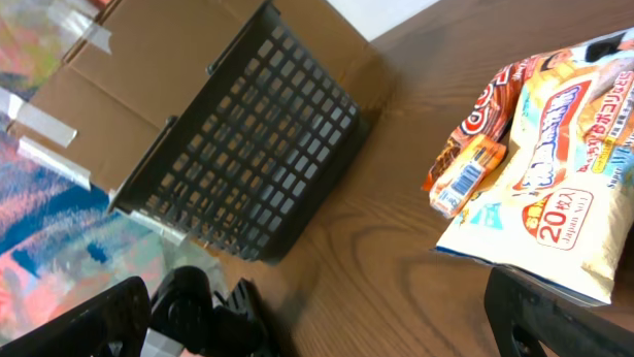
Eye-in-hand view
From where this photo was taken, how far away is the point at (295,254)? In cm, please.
Looks like 55.6 centimeters.
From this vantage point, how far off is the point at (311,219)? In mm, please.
Depth: 585 millimeters.
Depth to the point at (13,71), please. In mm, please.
It's 746 millimeters away.
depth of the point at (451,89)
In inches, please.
It's 18.8 inches away.
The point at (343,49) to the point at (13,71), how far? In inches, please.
It comes to 33.7 inches.
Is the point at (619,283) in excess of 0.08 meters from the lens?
yes
